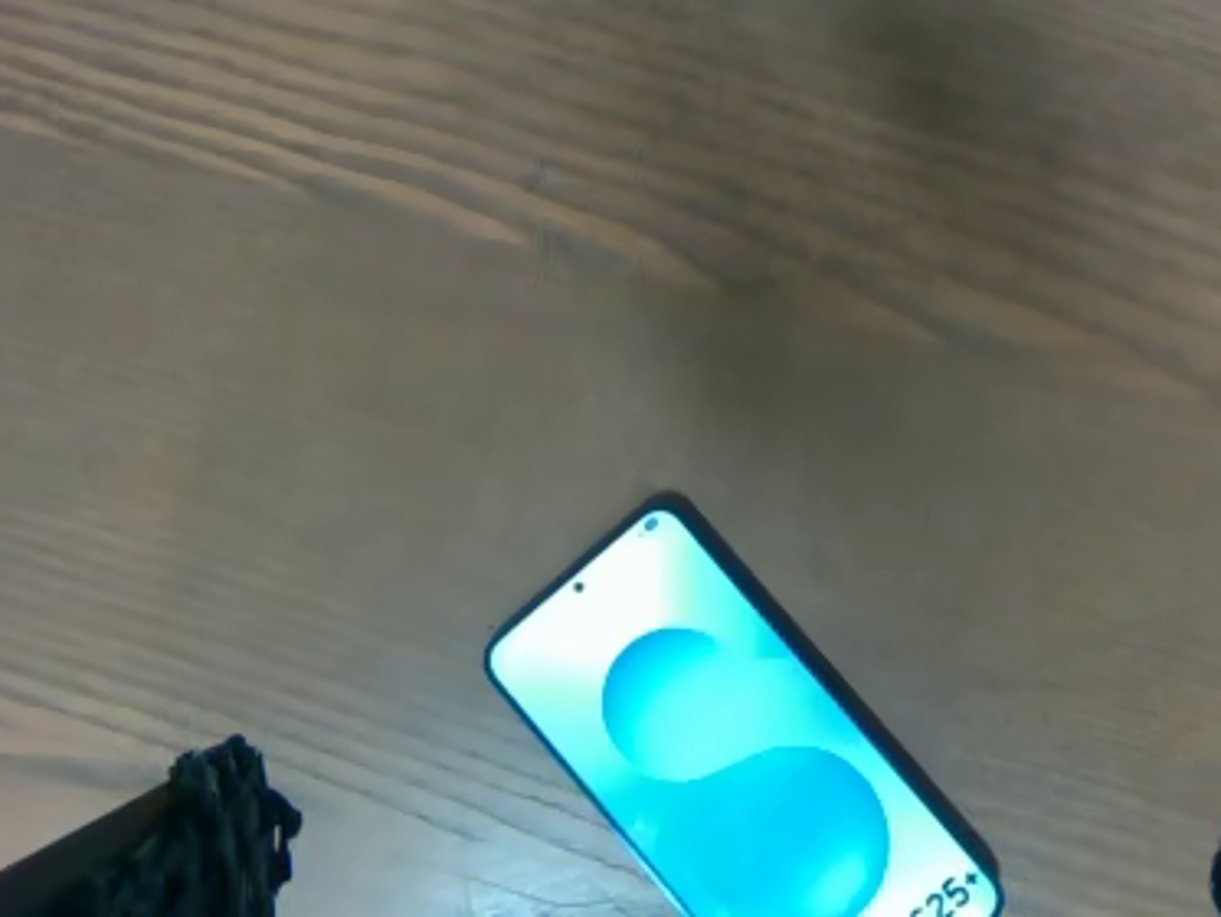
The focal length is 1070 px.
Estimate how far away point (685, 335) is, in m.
0.338
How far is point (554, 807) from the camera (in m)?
0.316
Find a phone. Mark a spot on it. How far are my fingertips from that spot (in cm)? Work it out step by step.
Where the fingertips would meet: pixel (737, 836), depth ≈ 9.5 cm
Phone: pixel (793, 833), depth ≈ 30.8 cm
Forward = object depth - fingertip depth = 30.8 - 9.5 = 21.3 cm
Right of the fingertips ≈ 1.4 cm
Down from the fingertips ≈ 7.5 cm
Straight-line distance = √(forward² + right² + down²) = √(21.3² + 1.4² + 7.5²) = 22.6 cm
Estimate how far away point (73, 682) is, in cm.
31.9
